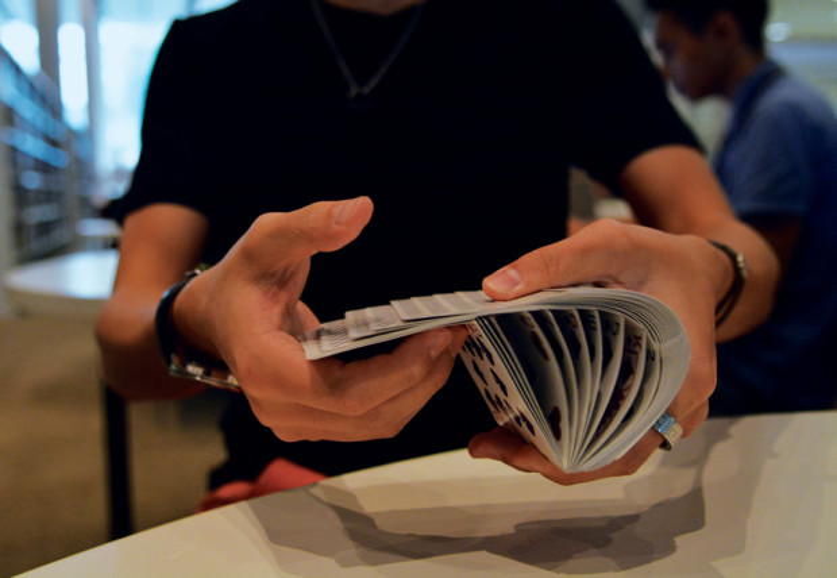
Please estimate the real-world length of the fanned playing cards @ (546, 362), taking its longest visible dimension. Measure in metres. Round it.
0.15 m.

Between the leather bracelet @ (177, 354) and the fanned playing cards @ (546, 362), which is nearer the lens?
The fanned playing cards.

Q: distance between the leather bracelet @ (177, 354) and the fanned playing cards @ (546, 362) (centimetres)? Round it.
22 cm.

